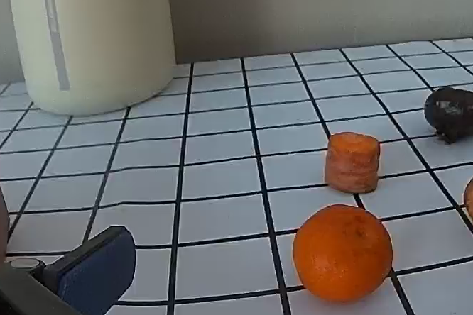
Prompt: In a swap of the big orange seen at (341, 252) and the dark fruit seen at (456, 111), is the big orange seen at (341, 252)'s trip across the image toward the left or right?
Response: Right

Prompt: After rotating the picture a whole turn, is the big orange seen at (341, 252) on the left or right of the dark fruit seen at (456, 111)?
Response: Left

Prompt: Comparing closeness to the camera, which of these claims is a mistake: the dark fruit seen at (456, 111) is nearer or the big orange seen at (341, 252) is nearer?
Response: The dark fruit is nearer

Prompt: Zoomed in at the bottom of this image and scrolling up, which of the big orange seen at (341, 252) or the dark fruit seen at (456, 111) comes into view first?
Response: The big orange

